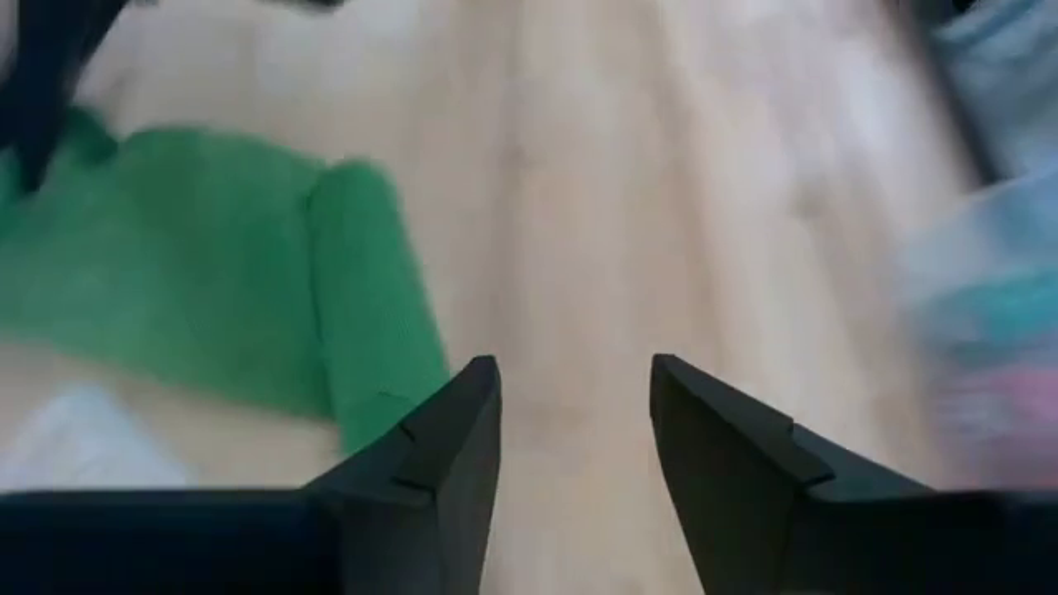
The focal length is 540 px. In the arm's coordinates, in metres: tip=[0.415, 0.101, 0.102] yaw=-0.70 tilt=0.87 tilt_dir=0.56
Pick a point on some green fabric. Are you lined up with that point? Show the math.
Green fabric: at (207, 258)
Going straight down, the gripper lands at: (453, 464)
Error right in the image ≈ -0.098 m
Error up in the image ≈ 0.062 m
Image right, in the arm's axes = (cos(yaw), sin(yaw)) = (cos(-0.70), sin(-0.70)) = (0.765, -0.644)
Image up, in the arm's axes = (-sin(yaw), cos(yaw)) = (0.644, 0.765)
Move = error right · image right + error up · image up = -0.098 · (0.765, -0.644) + 0.062 · (0.644, 0.765) = (-0.035, 0.111) m
Goal = tip + move = (0.415, 0.101) + (-0.035, 0.111) = (0.380, 0.212) m
Distance to move = √((-0.035)² + 0.111²) = 0.116 m
Lined up (within 0.02 m)? 0.116 ≥ 0.02, so no
